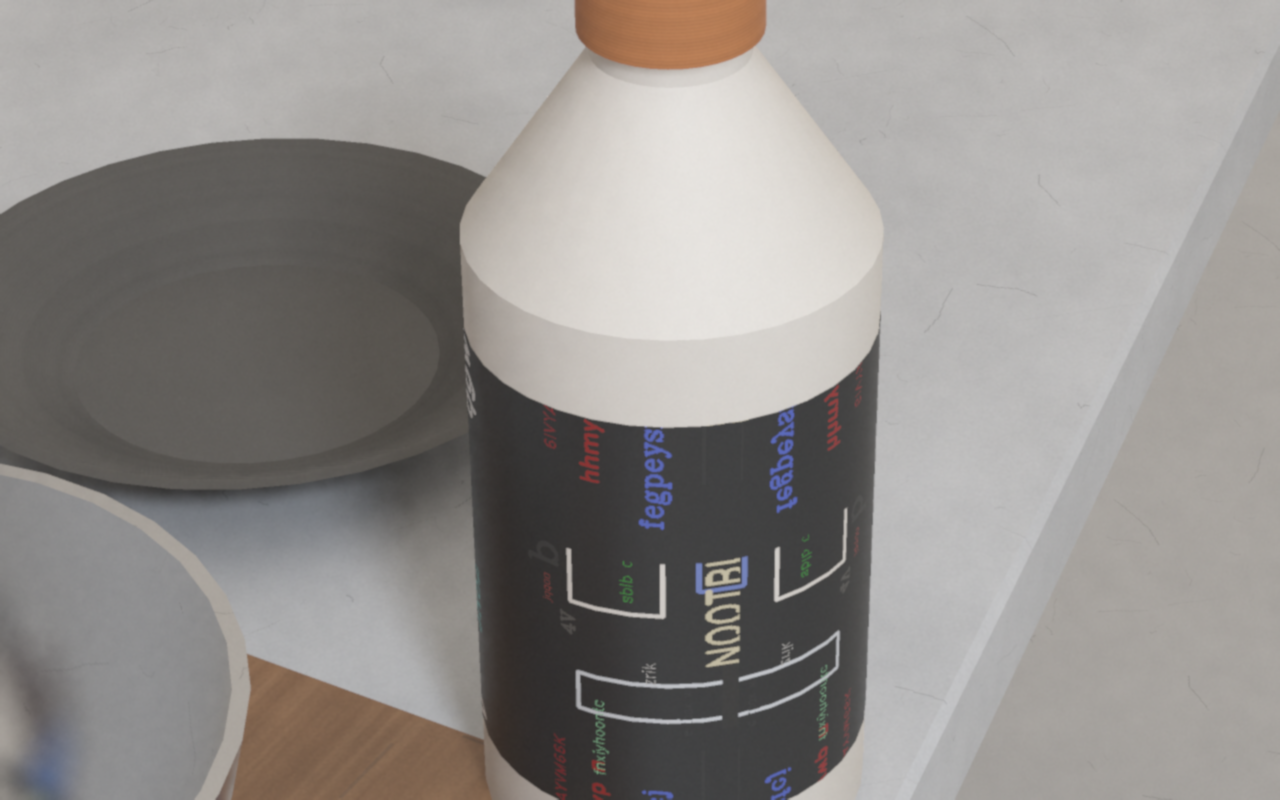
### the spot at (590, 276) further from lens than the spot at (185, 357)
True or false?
False

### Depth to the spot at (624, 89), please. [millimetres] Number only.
485

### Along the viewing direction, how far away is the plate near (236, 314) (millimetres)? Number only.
697

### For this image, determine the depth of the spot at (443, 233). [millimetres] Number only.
709

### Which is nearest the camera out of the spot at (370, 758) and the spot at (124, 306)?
spot at (370, 758)

